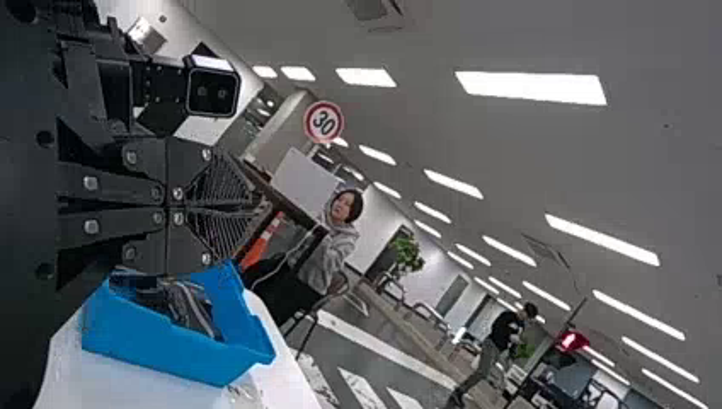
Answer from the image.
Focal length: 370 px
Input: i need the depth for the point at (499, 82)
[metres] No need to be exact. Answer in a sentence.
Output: It's 3.0 metres away.
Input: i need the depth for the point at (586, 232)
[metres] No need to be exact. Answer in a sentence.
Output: It's 4.3 metres away.
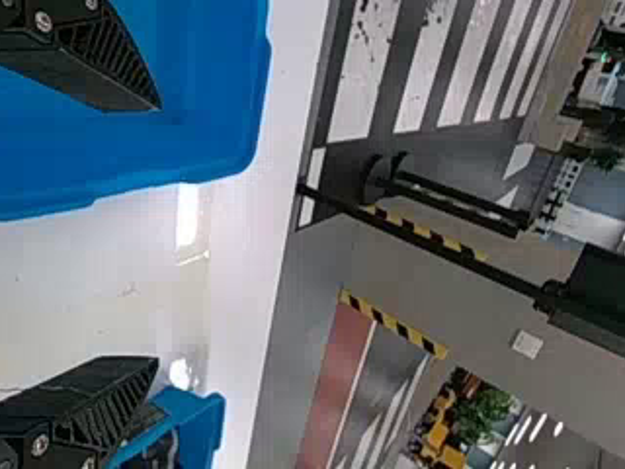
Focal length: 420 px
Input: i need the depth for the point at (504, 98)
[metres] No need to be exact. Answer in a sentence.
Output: It's 4.5 metres away.
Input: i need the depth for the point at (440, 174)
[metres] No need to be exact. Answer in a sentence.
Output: It's 3.7 metres away.
